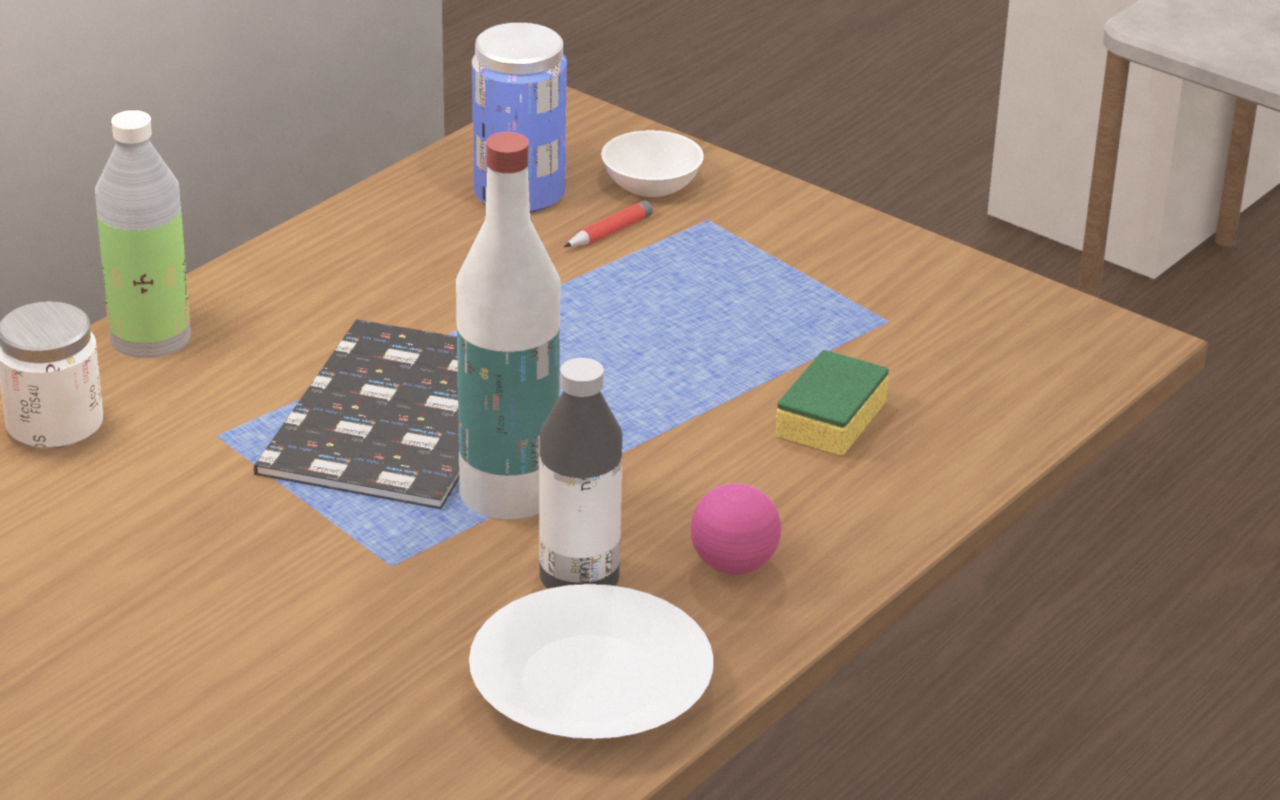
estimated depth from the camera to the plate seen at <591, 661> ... 6.5 ft.
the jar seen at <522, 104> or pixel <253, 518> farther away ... The jar seen at <522, 104>.
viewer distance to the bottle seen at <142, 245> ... 7.3 ft.
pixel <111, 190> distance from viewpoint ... 7.3 ft.
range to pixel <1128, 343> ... 7.7 ft.
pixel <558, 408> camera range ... 6.5 ft.
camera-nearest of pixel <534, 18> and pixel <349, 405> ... Pixel <349, 405>.
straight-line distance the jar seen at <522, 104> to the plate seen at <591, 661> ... 2.1 ft.
